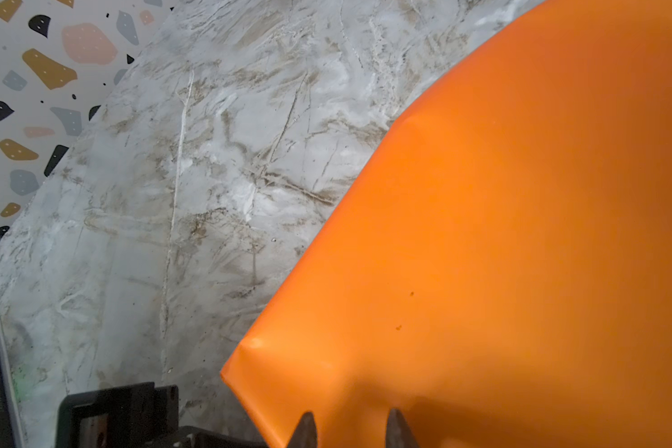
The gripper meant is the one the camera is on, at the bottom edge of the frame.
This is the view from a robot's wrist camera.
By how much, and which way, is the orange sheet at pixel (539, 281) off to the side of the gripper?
Right: 5.3 centimeters.
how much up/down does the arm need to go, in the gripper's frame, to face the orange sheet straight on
Up: 4.3 centimeters.
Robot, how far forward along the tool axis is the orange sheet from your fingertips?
About 1.2 centimeters.
